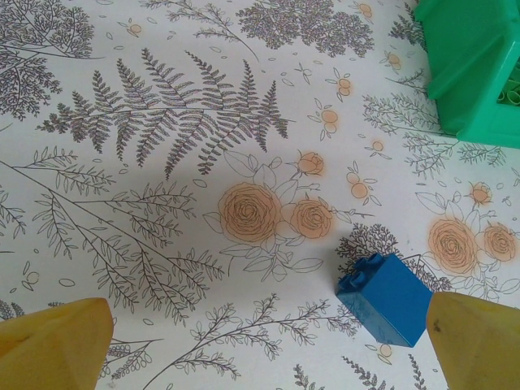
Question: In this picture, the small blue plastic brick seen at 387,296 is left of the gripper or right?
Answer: Right.

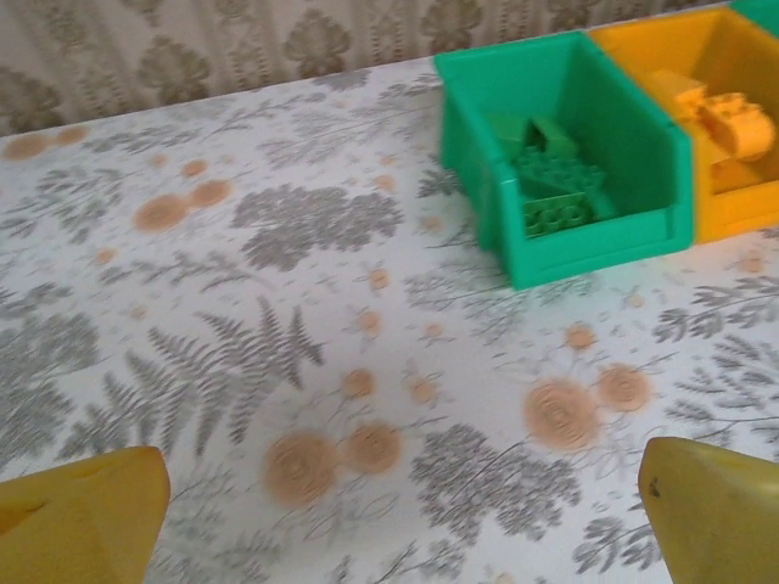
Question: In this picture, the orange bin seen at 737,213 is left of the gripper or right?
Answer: Right.

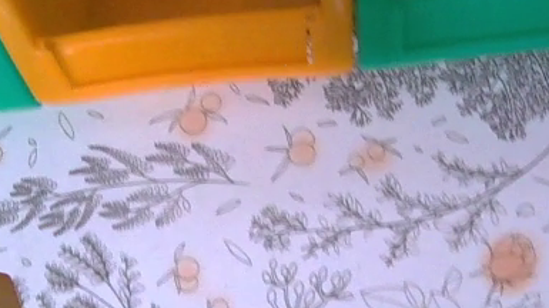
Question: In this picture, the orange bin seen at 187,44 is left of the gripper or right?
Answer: Left.

